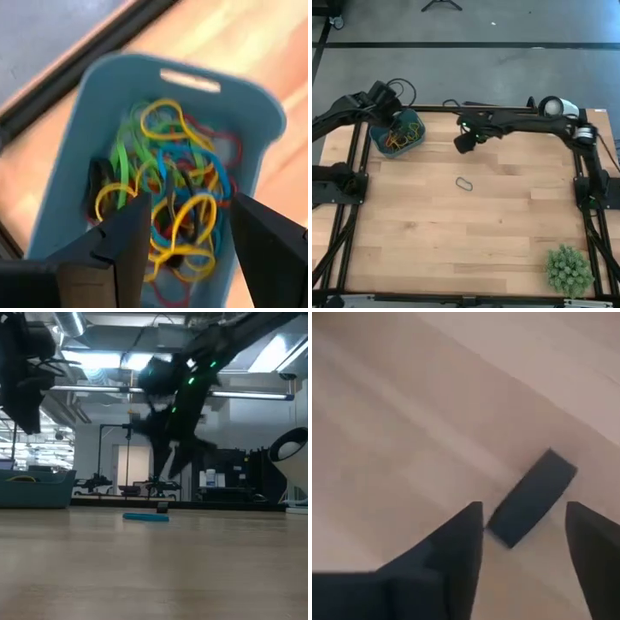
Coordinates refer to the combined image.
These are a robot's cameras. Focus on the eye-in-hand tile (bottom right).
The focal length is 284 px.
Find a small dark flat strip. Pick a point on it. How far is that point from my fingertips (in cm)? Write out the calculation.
Where the fingertips would meet: at (520, 516), depth ≈ 10.9 cm
Small dark flat strip: at (530, 496), depth ≈ 15.9 cm
Ahead = object depth - fingertip depth = 15.9 - 10.9 = 5.0 cm
Right of the fingertips ≈ 1.1 cm
Down from the fingertips ≈ -0.2 cm
Total distance = √(ahead² + right² + down²) = √(5.0² + 1.1² + (-0.2)²) = 5.1 cm
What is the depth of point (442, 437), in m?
0.184
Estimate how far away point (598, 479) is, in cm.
17.3
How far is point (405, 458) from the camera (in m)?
0.185
